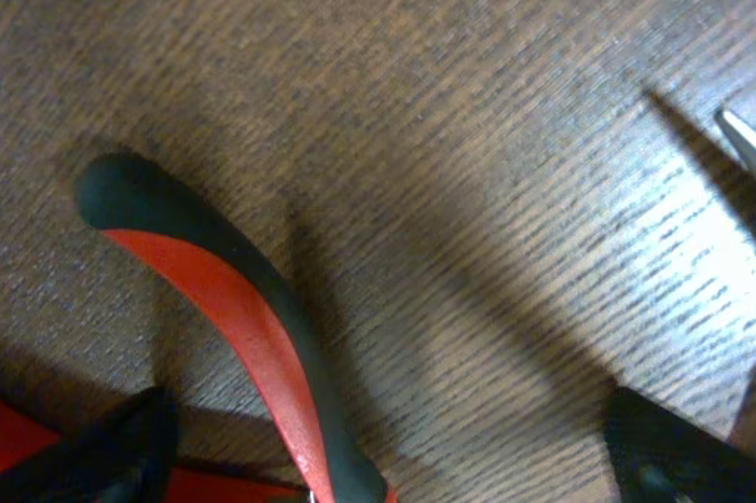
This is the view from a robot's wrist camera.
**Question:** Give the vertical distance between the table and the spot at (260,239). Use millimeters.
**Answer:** 0

